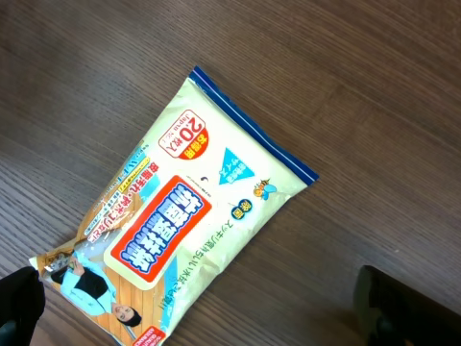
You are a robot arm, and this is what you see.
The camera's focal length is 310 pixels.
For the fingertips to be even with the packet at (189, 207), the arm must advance 147 millimeters.
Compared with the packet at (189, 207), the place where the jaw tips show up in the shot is lower.
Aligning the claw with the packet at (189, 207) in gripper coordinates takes 6 millimeters to the left and 65 millimeters down.
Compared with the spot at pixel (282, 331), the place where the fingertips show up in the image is higher.
